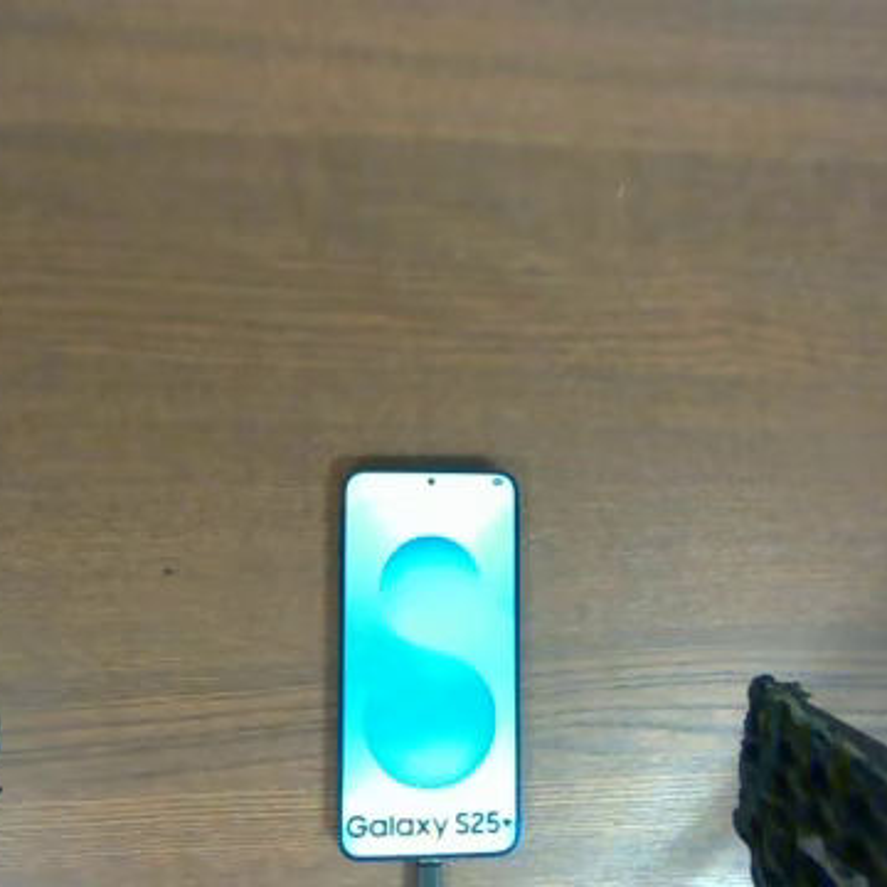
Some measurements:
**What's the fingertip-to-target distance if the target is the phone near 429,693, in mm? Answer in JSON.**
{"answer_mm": 245}

